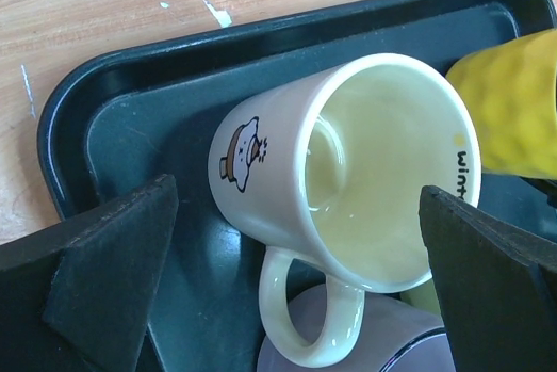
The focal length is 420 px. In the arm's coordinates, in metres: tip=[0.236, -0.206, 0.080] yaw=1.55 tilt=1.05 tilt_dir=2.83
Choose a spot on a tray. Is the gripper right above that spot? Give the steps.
Tray: at (136, 113)
Spot straight below the gripper: (234, 187)
Offset right in the image ≈ -0.050 m
Offset up in the image ≈ 0.032 m
Image right, in the arm's axes = (cos(yaw), sin(yaw)) = (cos(1.55), sin(1.55)) = (0.021, 1.000)
Image up, in the arm's axes = (-sin(yaw), cos(yaw)) = (-1.000, 0.021)
Move = offset right · image right + offset up · image up = -0.050 · (0.021, 1.000) + 0.032 · (-1.000, 0.021) = (-0.033, -0.049) m
Target = tip + move = (0.236, -0.206) + (-0.033, -0.049) = (0.203, -0.255) m
Distance to move = √((-0.033)² + (-0.049)²) = 0.059 m
Lined up (within 0.02 m)? 0.059 ≥ 0.02, so no
